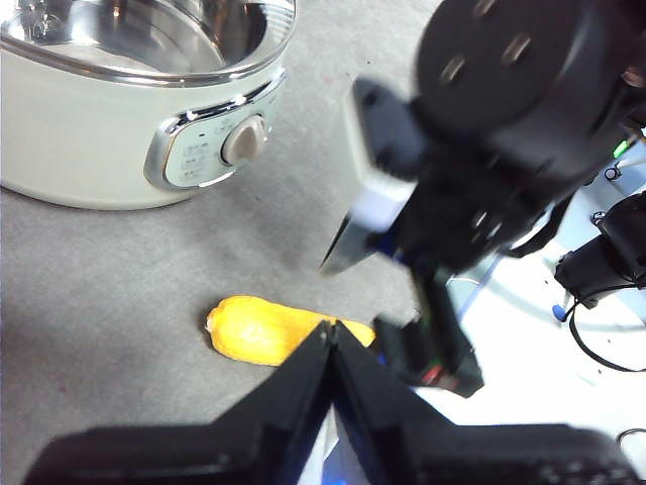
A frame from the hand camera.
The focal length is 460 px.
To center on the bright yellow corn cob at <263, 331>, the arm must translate left.
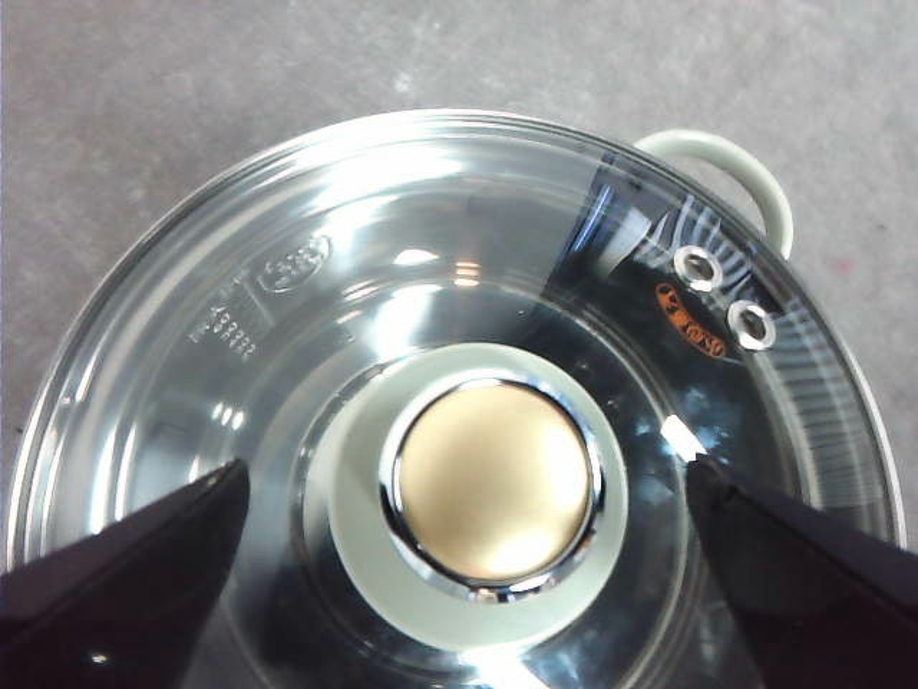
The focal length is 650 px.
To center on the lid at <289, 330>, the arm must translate left.
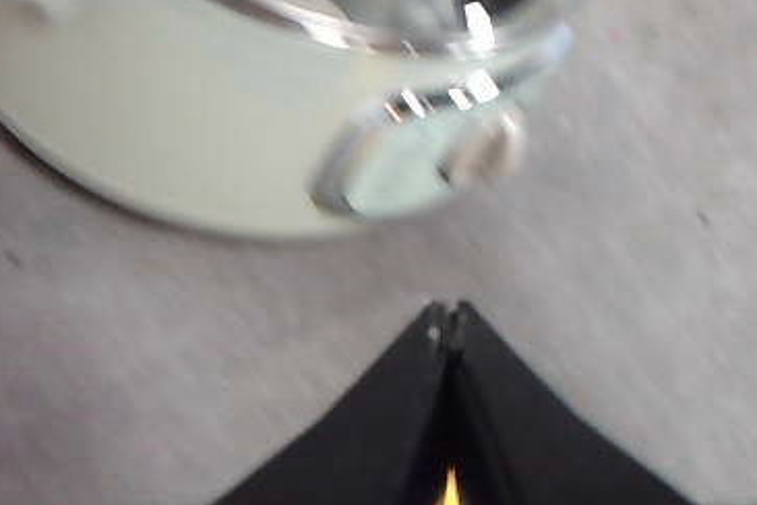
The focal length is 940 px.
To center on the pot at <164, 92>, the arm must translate left.
